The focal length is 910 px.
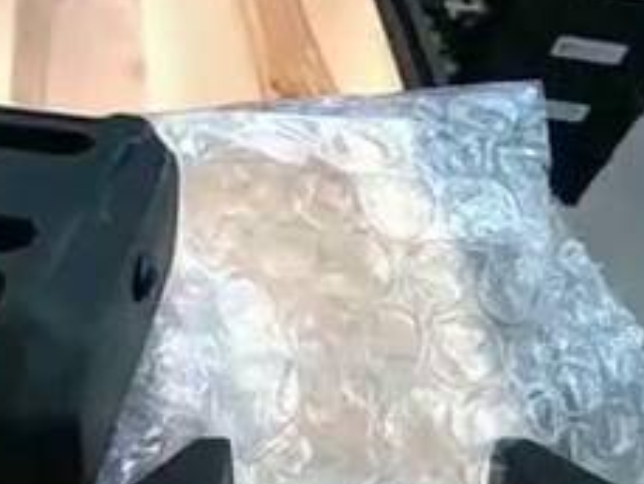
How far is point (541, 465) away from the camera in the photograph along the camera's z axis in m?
0.095

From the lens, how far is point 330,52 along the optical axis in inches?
14.92

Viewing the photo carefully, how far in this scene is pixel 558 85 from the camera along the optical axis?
541 mm

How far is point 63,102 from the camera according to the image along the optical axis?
1.019ft

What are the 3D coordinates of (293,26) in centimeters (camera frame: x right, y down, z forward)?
(-1.2, -8.8, 38.4)

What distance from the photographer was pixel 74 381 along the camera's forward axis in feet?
0.345

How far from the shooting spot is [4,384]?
3.95 inches

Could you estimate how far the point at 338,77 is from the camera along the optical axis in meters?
0.368

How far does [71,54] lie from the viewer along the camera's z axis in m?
0.329

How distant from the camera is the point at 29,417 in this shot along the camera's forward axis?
0.100 meters
